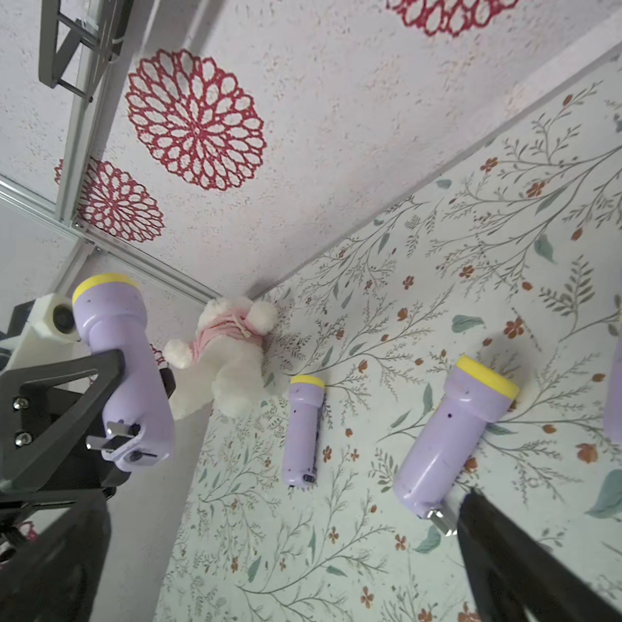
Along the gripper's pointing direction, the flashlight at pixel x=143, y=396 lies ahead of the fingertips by 9.3 cm.
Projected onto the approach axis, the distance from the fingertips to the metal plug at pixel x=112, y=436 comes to 7.9 cm.
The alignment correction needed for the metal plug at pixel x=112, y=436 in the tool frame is 9.3 cm to the left and 5.1 cm down.
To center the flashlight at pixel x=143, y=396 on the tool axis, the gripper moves 7.9 cm to the left and 3.8 cm down.
